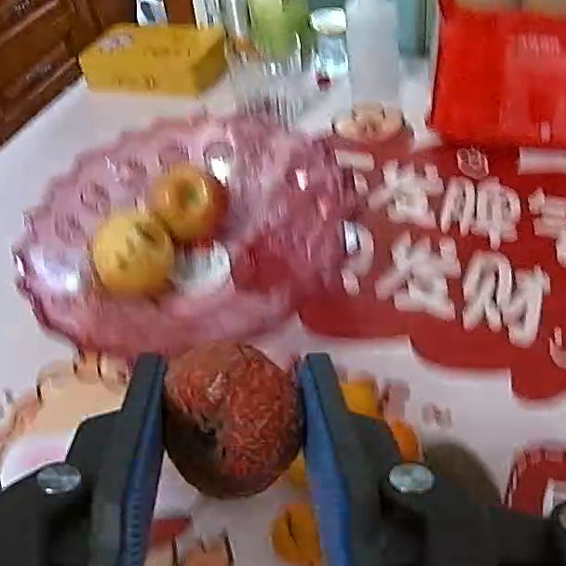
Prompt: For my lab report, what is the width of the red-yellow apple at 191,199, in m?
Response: 0.056 m

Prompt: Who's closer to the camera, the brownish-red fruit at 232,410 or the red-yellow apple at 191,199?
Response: The brownish-red fruit

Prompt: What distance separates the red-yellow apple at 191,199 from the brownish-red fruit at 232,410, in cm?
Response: 38.0 cm

